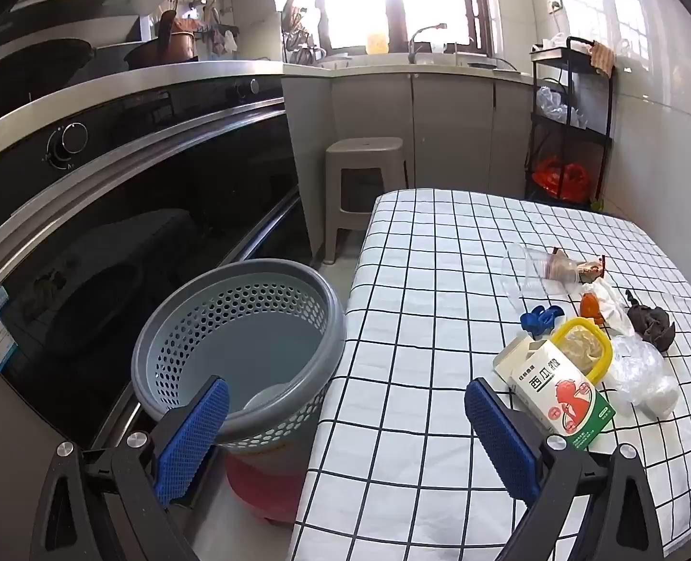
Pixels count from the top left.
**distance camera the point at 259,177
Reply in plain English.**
Measured from the camera, the point at 259,177 is 68.0 cm away.

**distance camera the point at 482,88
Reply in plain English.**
Measured from the camera, the point at 482,88 is 93.8 cm away.

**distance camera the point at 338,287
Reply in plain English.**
Measured from the camera, the point at 338,287 is 109.2 cm away.

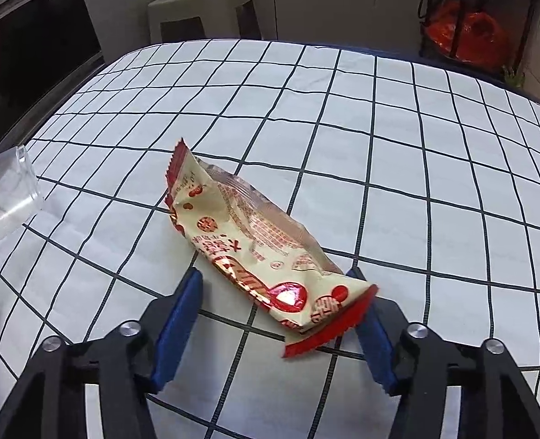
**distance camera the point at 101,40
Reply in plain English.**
Measured from the camera, the point at 101,40 is 55.3 cm away.

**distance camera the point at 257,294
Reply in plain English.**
Measured from the camera, the point at 257,294 is 10.1 cm away.

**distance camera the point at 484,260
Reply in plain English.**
Measured from the camera, the point at 484,260 is 11.9 cm away.

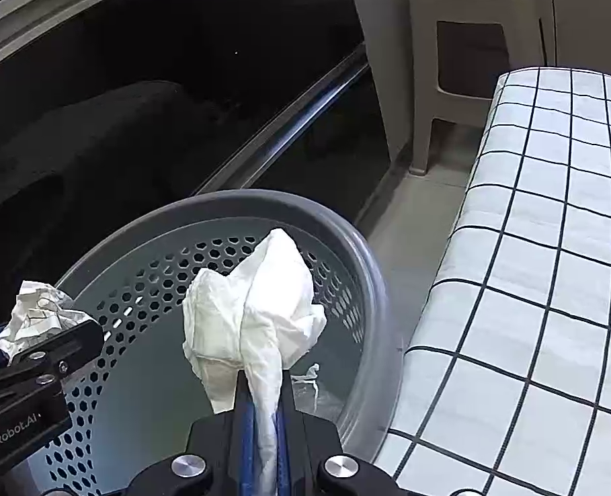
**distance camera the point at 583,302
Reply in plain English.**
Measured from the camera, the point at 583,302 is 18.8 cm away.

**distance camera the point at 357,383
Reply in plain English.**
Measured from the camera, the point at 357,383 is 16.7 cm away.

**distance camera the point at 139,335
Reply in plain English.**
Measured from the camera, the point at 139,335 is 34.1 cm away.

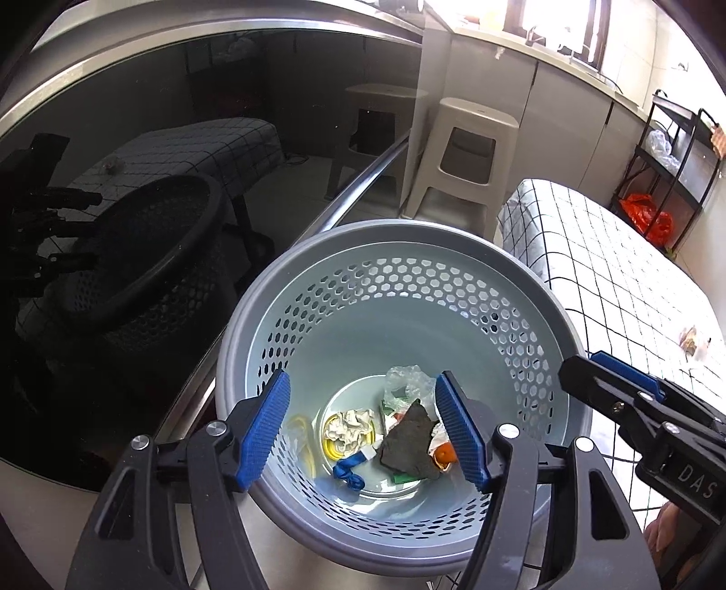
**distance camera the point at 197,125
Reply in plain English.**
Measured from the camera, the point at 197,125 is 56.0 cm away.

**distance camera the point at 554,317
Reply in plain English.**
Measured from the camera, the point at 554,317 is 19.1 cm away.

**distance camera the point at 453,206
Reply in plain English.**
Measured from the camera, the point at 453,206 is 107.0 cm away.

